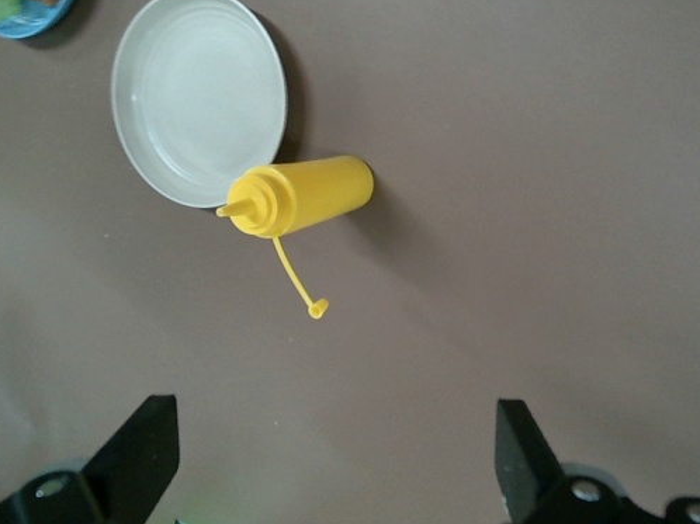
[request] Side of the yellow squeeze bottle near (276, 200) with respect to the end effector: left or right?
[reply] left
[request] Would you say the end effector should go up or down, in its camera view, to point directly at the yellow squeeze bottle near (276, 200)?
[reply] up
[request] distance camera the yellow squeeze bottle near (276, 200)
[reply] 33.5 cm
